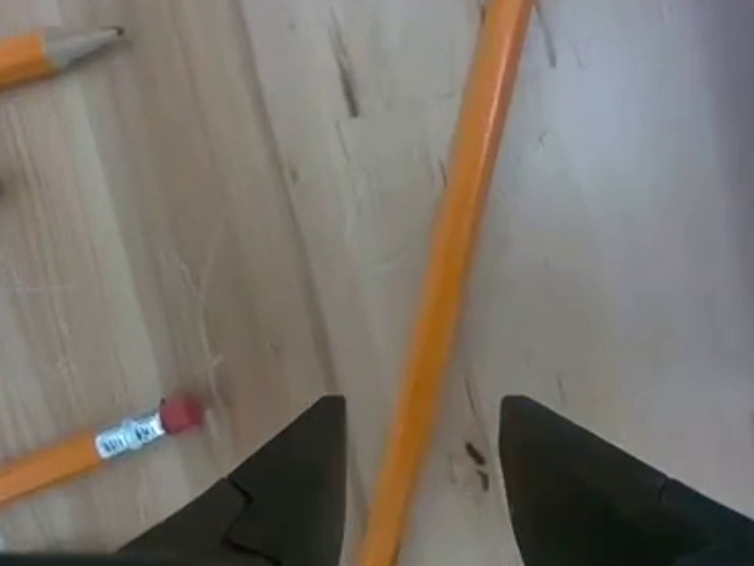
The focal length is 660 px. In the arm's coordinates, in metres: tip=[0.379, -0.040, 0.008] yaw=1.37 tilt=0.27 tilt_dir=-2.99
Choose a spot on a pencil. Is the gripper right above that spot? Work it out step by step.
Pencil: pixel (445, 324)
Going straight down, the gripper lands at: (428, 395)
Error right in the image ~ 0.003 m
Error up in the image ~ 0.014 m
Image right, in the arm's axes = (cos(yaw), sin(yaw)) = (cos(1.37), sin(1.37)) = (0.199, 0.980)
Image up, in the arm's axes = (-sin(yaw), cos(yaw)) = (-0.980, 0.199)
Move = error right * image right + error up * image up = 0.003 * (0.199, 0.980) + 0.014 * (-0.980, 0.199) = (-0.013, 0.006) m
Target = tip + move = (0.379, -0.040) + (-0.013, 0.006) = (0.366, -0.034) m
Distance to move = sqrt((-0.013)**2 + 0.006**2) = 0.014 m
Lined up (within 0.02 m)? 0.014 < 0.02, so yes
